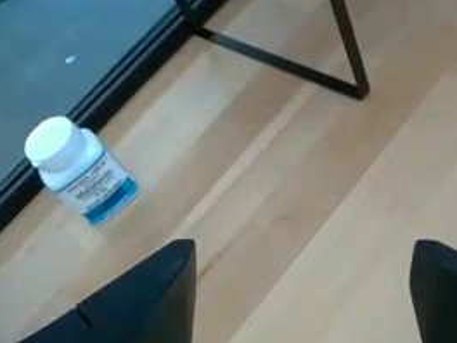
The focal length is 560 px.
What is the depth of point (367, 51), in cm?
45.0
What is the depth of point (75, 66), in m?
2.143
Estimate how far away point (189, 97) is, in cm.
49.5
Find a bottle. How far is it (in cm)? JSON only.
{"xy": [82, 172], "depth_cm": 40.6}
